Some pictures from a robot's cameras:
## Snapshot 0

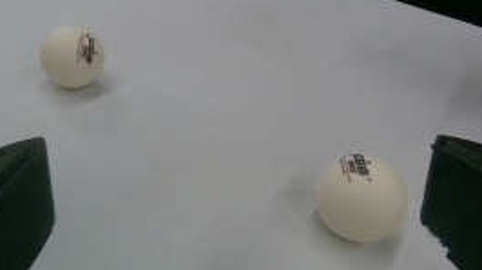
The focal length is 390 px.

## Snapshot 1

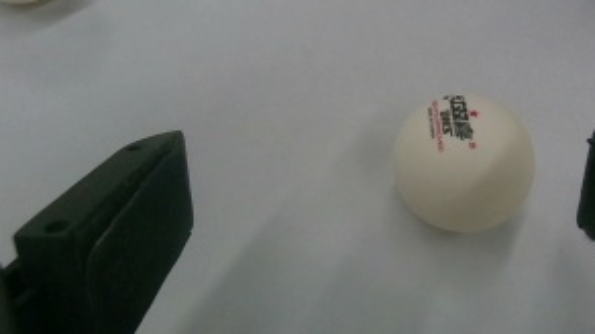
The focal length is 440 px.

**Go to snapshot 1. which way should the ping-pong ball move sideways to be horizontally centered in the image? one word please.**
Left

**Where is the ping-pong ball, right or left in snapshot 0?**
Right

